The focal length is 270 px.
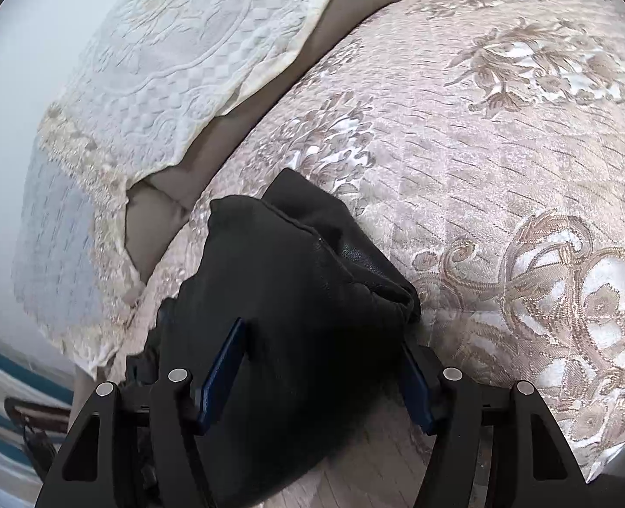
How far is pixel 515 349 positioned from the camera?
0.07m

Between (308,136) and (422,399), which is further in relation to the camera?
(308,136)

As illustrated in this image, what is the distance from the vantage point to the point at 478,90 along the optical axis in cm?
12.0

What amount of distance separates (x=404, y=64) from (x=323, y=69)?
20.2 centimetres

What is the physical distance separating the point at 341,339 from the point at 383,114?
160 mm

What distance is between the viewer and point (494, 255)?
8.5 centimetres

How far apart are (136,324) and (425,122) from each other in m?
0.63

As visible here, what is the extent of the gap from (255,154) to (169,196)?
0.31m

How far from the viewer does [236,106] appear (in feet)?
1.33

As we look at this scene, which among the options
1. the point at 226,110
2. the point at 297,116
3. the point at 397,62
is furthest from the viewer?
the point at 226,110

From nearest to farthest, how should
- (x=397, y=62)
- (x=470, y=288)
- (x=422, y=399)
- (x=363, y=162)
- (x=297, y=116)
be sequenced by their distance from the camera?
(x=422, y=399)
(x=470, y=288)
(x=363, y=162)
(x=397, y=62)
(x=297, y=116)

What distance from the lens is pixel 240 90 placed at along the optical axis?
0.38m

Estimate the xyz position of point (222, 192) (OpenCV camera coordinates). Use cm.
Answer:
(-14.0, -9.5, 39.1)

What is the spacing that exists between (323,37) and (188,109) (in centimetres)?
28.0

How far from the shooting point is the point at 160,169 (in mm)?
456

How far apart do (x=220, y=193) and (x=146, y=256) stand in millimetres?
287

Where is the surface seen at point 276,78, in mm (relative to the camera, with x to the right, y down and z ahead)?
(-64, -310, 393)

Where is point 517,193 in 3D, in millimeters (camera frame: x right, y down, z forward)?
(87, -25, 86)

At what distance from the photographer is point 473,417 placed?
0.05m

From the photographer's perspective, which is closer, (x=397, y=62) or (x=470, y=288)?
(x=470, y=288)

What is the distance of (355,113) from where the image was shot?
200 mm

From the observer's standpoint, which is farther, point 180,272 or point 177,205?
point 177,205

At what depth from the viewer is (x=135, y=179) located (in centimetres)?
46.0
